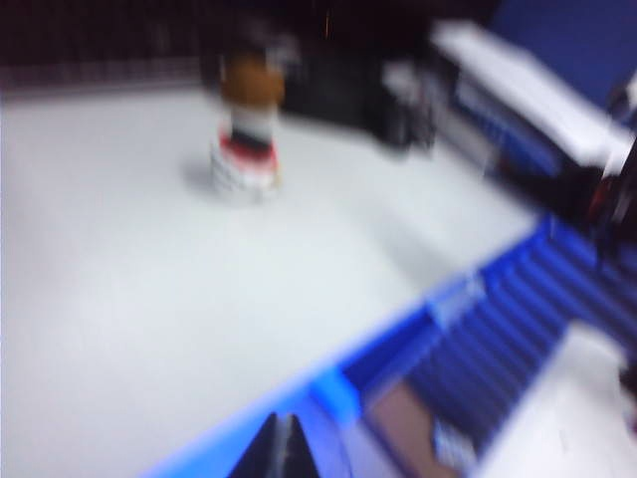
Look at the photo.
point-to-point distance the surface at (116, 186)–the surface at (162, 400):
17.5 cm
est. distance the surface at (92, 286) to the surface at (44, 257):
3.3 cm
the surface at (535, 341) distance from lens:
101.7 cm
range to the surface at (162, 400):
23.7 cm
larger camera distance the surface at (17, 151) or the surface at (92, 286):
the surface at (17, 151)
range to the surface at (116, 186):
33.8 cm
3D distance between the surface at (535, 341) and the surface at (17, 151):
101.9 cm
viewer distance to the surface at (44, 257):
27.0 cm
